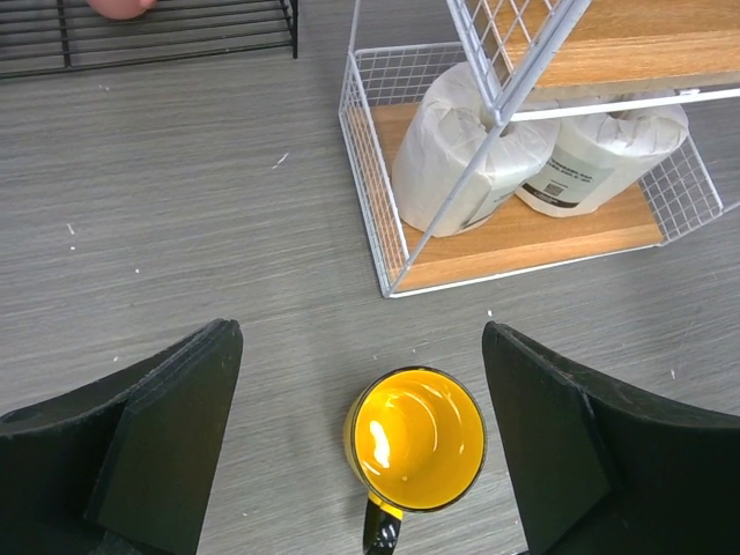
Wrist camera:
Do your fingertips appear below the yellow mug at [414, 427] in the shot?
no
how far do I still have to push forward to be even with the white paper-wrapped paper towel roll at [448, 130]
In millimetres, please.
200 mm
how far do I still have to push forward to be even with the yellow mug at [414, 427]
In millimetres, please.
54 mm
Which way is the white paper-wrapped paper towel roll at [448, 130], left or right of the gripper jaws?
right
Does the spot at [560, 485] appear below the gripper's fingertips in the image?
yes
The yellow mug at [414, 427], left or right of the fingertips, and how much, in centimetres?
3.7 cm right
